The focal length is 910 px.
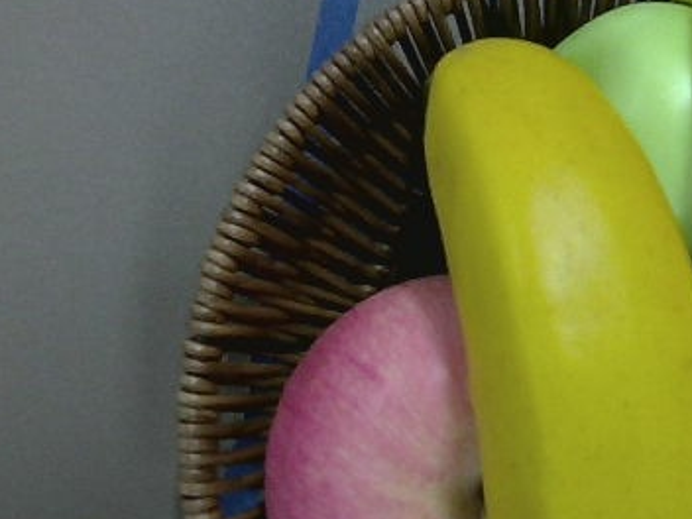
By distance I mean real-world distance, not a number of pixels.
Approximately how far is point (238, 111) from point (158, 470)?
0.323 ft

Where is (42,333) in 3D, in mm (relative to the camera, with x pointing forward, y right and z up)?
(245, -79, -19)

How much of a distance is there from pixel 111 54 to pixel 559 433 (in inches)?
6.57

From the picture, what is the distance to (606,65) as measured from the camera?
18.8 cm

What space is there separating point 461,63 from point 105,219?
118 mm

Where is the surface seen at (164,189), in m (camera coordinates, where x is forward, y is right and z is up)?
(0.246, -0.048, 0.019)

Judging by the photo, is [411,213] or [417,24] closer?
[417,24]

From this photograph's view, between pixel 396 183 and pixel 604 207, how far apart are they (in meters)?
0.096

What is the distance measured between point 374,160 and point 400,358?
2.74 inches

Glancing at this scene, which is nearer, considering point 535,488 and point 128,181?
point 535,488

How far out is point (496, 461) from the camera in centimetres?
14.3

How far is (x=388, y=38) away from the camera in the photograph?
0.208 m

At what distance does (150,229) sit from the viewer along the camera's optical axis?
24.6cm

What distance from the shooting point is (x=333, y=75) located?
0.679ft

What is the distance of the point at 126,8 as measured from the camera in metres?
0.246

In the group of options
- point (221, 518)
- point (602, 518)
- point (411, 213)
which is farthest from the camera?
point (411, 213)

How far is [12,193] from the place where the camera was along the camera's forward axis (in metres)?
0.244

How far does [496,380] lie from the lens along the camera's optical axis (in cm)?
14.2

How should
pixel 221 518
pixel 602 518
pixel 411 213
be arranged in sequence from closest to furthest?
pixel 602 518, pixel 221 518, pixel 411 213

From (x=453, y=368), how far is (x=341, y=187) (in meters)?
0.069

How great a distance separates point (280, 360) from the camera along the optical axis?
0.228m

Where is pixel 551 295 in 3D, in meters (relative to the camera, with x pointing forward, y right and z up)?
(0.136, 0.031, -0.006)
